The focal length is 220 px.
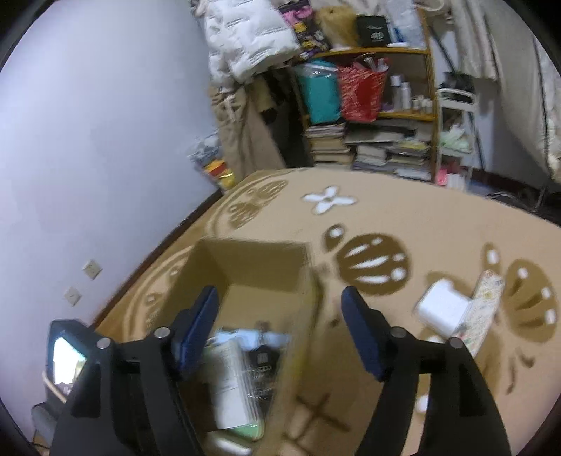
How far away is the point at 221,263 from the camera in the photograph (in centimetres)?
29.3

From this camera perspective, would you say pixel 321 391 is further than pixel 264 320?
No

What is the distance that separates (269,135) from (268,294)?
3.205 ft

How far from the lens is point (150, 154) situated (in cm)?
96.1

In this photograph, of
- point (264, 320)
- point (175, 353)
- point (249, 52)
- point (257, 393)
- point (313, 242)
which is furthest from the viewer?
point (249, 52)

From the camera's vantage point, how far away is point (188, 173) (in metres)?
1.178

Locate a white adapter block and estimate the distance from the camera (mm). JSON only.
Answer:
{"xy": [443, 310], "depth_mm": 183}

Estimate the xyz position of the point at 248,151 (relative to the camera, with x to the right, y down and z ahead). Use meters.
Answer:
(-0.173, -0.452, 1.130)

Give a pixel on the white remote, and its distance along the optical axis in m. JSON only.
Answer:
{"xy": [230, 382], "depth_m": 0.196}

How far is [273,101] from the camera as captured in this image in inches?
40.06

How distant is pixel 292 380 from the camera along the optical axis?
0.546ft

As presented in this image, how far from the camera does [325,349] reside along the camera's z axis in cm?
23.1

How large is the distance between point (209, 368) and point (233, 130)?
108.2 centimetres

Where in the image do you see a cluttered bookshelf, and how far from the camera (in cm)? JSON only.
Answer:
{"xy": [378, 140], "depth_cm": 92.0}

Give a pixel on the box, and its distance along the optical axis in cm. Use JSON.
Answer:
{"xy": [252, 266], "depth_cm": 27.6}

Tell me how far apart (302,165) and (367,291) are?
1.086 metres

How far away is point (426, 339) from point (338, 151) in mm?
1029

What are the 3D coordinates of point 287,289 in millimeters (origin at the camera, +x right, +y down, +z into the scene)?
(12, 78, 295)

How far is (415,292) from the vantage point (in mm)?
242

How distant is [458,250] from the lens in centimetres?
25.6

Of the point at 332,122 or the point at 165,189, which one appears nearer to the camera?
the point at 332,122
